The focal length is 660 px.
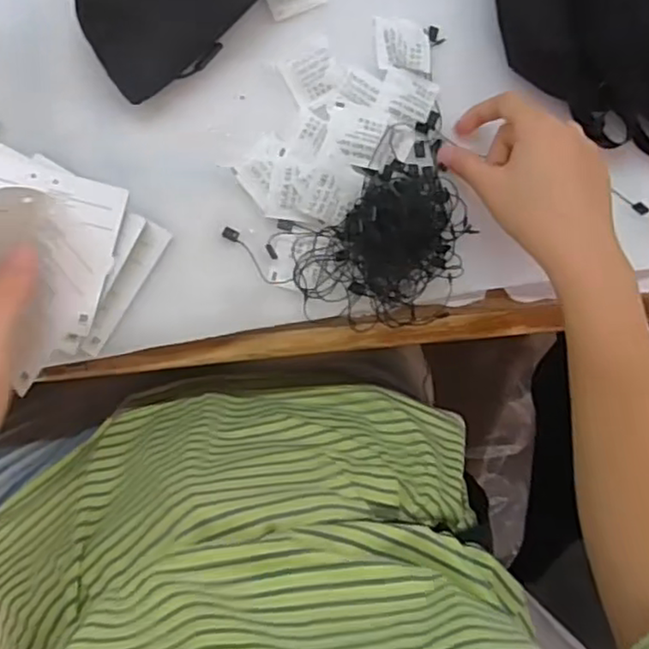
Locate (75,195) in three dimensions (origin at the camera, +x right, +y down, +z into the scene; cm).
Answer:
(-14.8, -7.8, 37.7)

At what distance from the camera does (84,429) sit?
0.480 m

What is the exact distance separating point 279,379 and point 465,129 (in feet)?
0.769

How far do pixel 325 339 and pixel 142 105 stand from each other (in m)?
0.195

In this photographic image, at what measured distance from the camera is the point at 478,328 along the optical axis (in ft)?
1.555

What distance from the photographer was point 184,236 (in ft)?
1.363

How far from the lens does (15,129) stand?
0.390 metres

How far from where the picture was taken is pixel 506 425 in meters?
0.646

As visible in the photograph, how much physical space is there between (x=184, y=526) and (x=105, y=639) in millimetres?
67

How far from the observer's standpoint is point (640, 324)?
1.264 ft

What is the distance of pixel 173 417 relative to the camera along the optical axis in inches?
17.76

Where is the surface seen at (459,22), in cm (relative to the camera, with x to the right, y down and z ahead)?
(9.7, -21.8, 45.2)

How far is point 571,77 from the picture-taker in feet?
1.451

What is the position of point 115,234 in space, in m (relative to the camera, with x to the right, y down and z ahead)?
(-0.125, -0.056, 0.384)

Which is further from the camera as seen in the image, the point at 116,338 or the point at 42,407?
the point at 42,407

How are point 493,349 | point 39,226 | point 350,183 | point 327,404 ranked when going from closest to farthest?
1. point 39,226
2. point 350,183
3. point 327,404
4. point 493,349

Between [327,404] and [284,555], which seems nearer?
[284,555]

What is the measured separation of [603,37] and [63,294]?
0.372 meters

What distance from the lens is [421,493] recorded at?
16.70 inches

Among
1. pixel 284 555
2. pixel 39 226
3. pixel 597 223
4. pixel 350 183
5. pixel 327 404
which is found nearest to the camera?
pixel 39 226

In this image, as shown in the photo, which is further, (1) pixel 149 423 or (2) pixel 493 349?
(2) pixel 493 349

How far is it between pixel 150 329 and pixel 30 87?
171mm

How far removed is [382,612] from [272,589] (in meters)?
0.051
